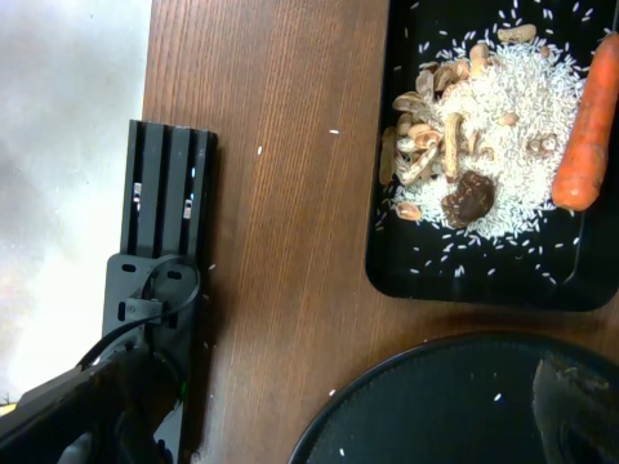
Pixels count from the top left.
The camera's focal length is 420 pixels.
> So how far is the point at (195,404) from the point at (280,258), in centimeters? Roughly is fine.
15 cm
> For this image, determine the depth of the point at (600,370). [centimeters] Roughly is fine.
33 cm
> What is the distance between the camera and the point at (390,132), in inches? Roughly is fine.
12 in
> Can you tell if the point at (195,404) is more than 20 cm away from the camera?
yes
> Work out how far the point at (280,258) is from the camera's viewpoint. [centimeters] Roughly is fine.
34 cm
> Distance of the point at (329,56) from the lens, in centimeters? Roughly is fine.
32 cm
